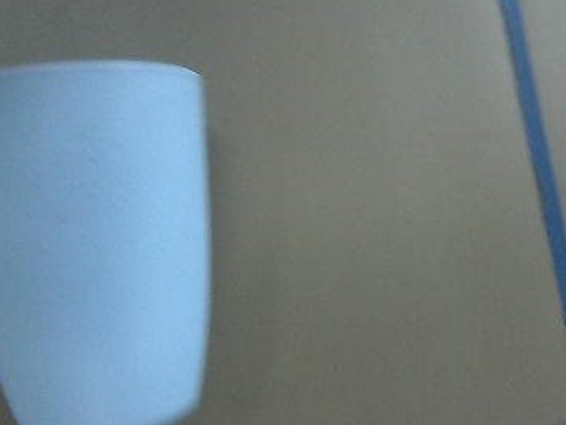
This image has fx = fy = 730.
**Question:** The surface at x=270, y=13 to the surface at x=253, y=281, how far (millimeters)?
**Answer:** The distance of the surface at x=270, y=13 from the surface at x=253, y=281 is about 104 millimeters.

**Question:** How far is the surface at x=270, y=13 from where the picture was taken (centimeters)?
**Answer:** The surface at x=270, y=13 appears at a camera distance of 28.4 centimeters.

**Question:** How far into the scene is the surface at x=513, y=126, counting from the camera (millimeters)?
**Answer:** In camera coordinates, the surface at x=513, y=126 has a depth of 302 millimeters.

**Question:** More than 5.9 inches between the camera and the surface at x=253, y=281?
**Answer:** Yes

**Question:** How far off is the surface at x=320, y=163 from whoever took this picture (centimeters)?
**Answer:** From the lens, the surface at x=320, y=163 is about 28.3 centimeters away.

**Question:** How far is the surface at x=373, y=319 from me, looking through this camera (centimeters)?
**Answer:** Relative to the camera, the surface at x=373, y=319 sits at a depth of 28.2 centimeters.

